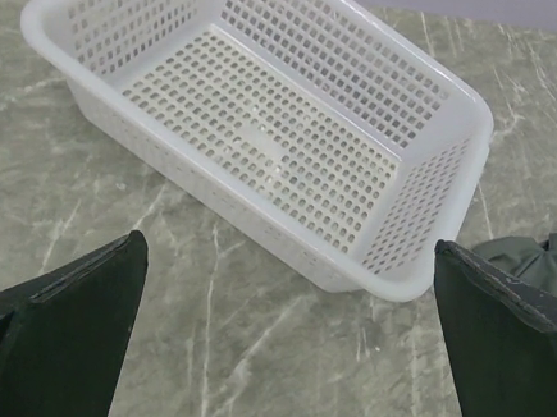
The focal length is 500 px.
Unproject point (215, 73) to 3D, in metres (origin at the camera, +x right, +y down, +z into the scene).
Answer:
(-0.065, -0.140, 0.520)

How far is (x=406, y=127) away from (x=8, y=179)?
0.37m

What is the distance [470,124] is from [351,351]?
241 millimetres

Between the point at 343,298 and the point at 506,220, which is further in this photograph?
the point at 506,220

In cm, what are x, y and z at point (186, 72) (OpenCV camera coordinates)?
(-9.3, -13.9, 51.1)

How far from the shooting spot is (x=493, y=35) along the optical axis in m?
0.76

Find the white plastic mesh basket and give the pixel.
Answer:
[323,47]

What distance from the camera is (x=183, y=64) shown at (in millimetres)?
511

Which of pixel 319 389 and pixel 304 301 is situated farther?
pixel 304 301

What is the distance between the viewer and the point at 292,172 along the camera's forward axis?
19.28 inches

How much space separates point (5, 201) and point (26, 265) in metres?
0.06

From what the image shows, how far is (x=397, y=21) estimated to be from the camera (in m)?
0.69

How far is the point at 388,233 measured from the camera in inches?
17.82

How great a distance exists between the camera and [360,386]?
40.6 cm

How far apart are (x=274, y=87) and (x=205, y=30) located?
0.10 m

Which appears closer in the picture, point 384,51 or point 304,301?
point 304,301

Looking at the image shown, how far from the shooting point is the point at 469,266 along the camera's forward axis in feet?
0.39

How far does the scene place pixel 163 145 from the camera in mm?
337
